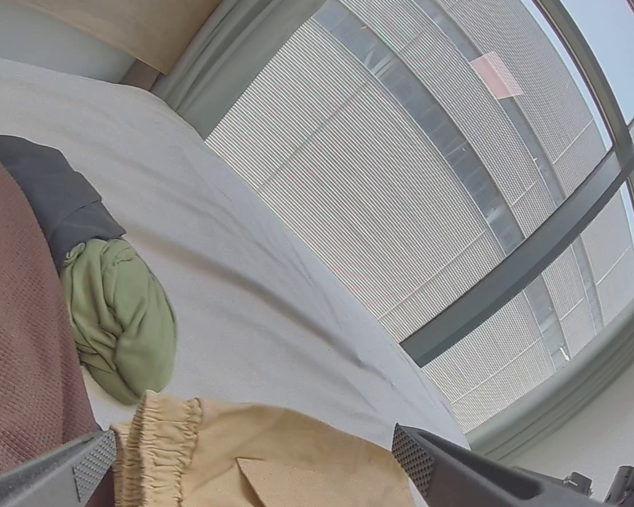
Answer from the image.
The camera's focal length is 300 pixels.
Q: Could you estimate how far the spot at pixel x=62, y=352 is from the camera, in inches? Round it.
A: 5
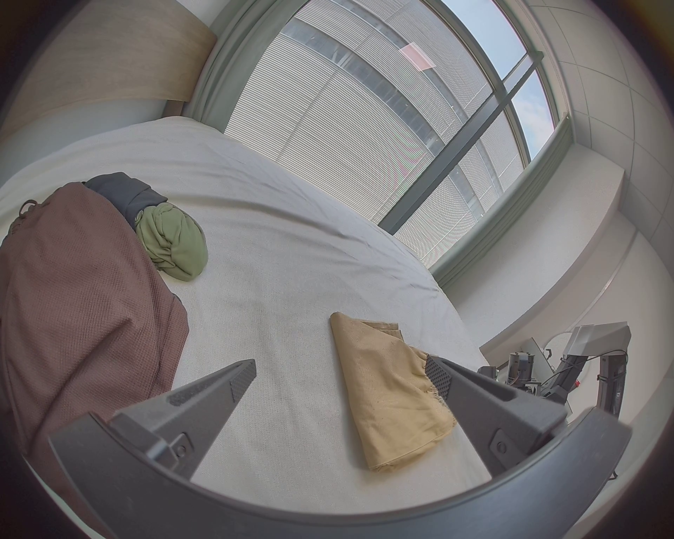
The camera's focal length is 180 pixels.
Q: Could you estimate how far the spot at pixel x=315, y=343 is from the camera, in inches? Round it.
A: 11
